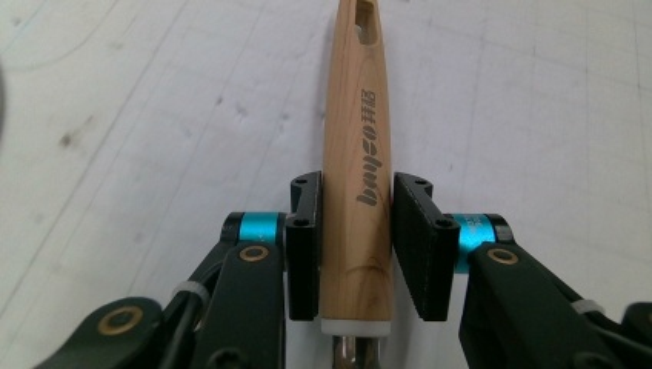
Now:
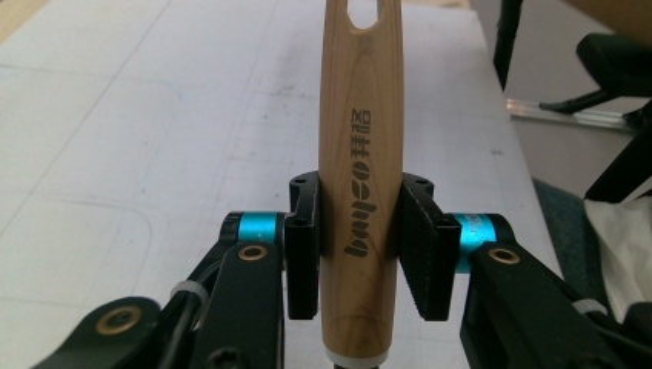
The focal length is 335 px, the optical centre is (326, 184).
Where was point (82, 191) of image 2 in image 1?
out of view
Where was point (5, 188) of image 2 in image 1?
out of view
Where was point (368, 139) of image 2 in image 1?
moved
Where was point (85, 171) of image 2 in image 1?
out of view
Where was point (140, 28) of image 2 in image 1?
out of view
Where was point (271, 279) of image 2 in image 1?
on the gripper
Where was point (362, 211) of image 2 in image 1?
moved
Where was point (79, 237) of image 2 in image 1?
out of view
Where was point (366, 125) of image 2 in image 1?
moved
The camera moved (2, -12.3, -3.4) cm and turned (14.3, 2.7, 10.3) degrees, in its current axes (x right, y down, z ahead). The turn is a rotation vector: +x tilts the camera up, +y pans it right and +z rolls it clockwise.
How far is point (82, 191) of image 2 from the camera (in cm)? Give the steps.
Same point in image 1: out of view, so can't triangulate
Estimated depth ≈ 24.0 cm
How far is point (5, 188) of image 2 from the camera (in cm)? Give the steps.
Same point in image 1: out of view, so can't triangulate
Estimated depth ≈ 23.8 cm
